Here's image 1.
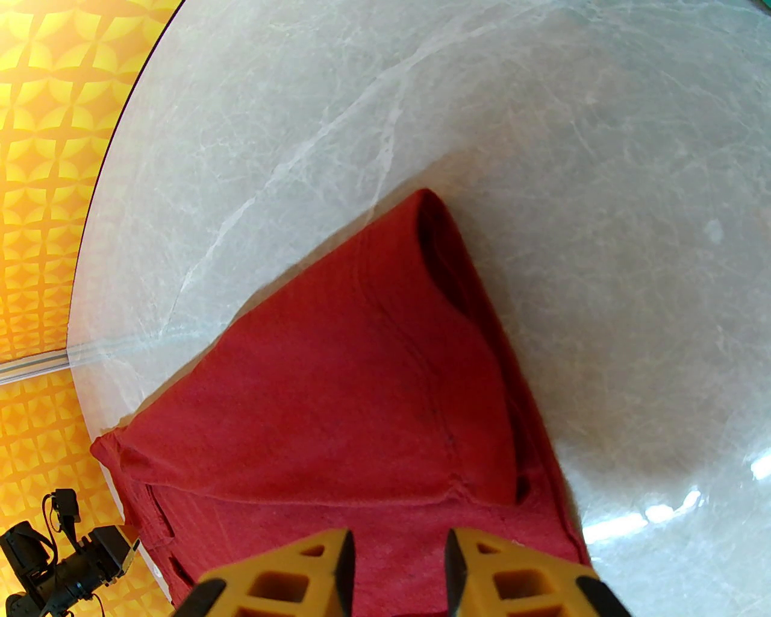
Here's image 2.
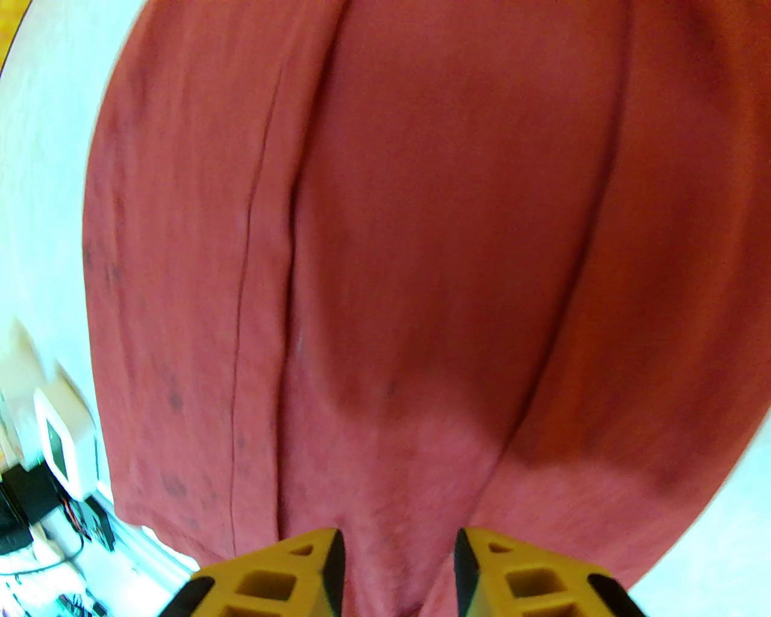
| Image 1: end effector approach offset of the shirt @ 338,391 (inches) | 2 |
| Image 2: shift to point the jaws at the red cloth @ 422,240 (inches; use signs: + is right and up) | 0, 2 |
